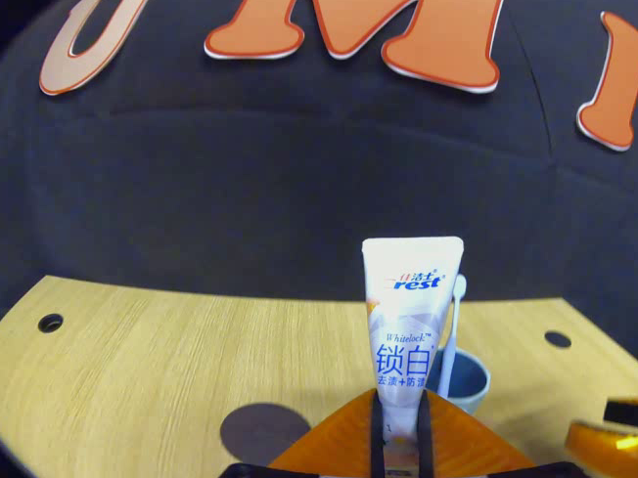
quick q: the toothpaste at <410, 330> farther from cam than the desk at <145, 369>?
no
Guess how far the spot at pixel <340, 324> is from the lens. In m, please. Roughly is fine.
Looks like 0.49 m.
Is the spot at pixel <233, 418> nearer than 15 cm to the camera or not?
no
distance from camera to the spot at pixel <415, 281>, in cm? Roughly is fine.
11 cm or so.
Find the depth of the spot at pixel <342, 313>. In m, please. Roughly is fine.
Estimated at 0.52 m.
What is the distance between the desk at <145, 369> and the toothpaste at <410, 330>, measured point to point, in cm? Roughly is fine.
approx 40 cm
